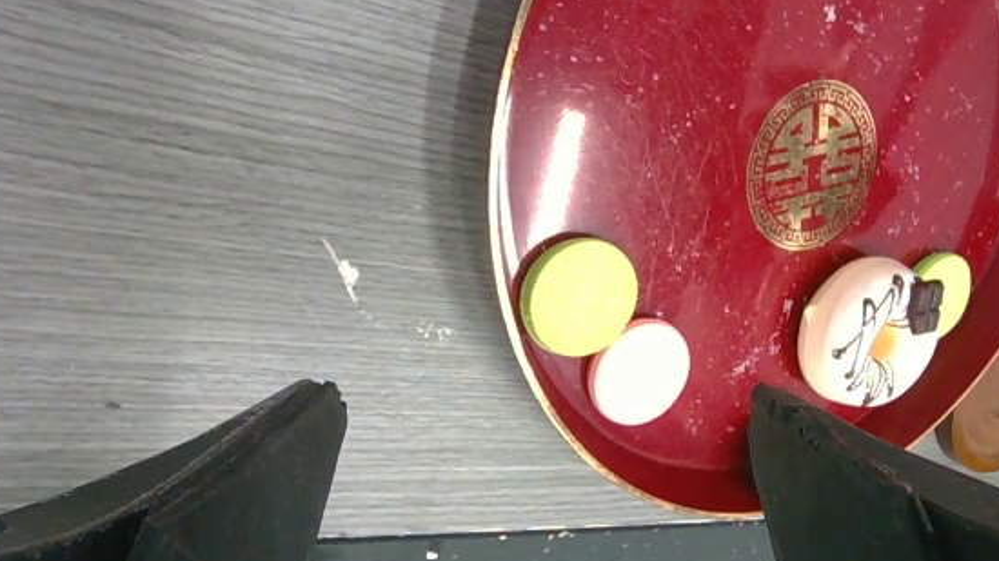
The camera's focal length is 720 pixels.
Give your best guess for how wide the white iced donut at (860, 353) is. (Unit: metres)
0.046 metres
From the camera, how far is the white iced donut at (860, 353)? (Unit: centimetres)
29.9 centimetres
